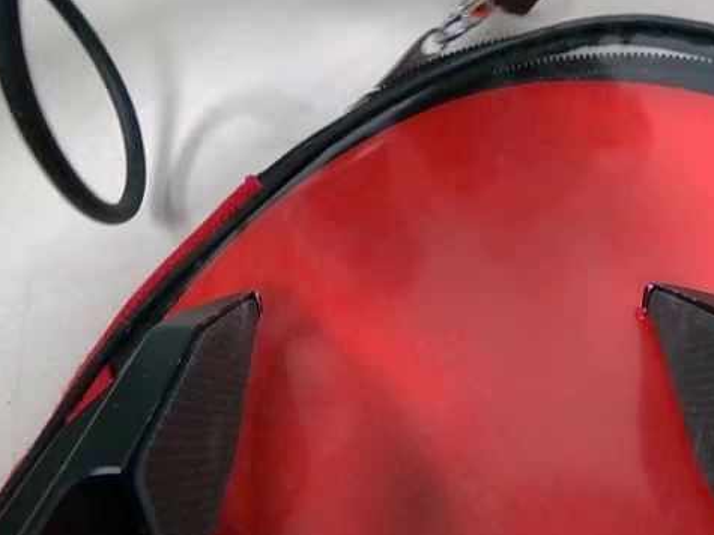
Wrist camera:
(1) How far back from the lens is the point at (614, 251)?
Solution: The point at (614, 251) sits 11.1cm from the camera.
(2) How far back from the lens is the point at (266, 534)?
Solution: The point at (266, 534) sits 9.5cm from the camera.
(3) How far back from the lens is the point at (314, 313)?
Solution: The point at (314, 313) sits 11.3cm from the camera.
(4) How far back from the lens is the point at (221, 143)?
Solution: The point at (221, 143) sits 17.0cm from the camera.
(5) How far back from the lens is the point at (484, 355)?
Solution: The point at (484, 355) sits 10.6cm from the camera.
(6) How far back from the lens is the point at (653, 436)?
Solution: The point at (653, 436) sits 9.3cm from the camera.
